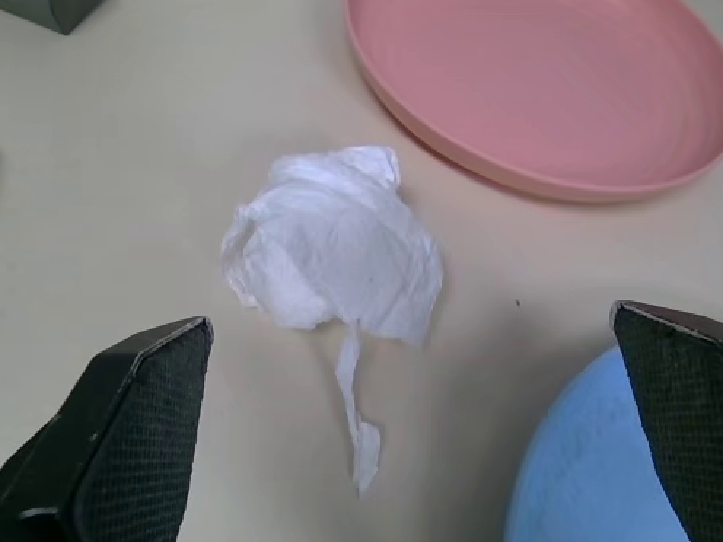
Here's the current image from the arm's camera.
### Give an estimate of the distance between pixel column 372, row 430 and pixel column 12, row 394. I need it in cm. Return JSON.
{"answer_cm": 11.1}

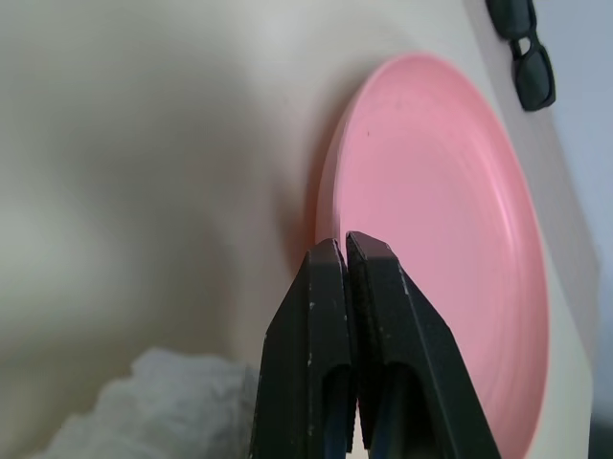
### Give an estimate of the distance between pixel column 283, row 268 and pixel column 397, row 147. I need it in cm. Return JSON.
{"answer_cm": 8.9}

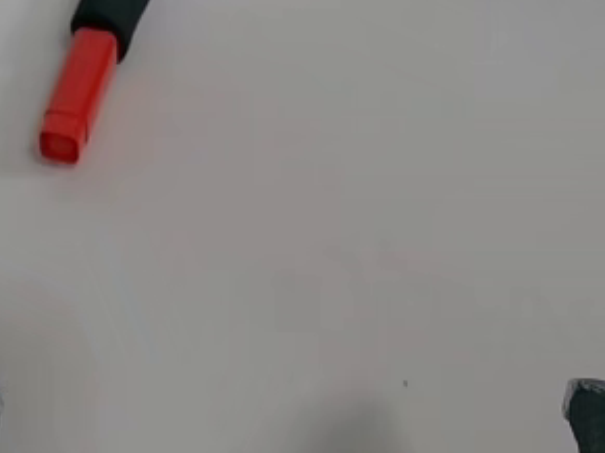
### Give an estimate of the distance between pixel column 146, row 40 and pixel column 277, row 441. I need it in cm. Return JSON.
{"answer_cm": 10.6}

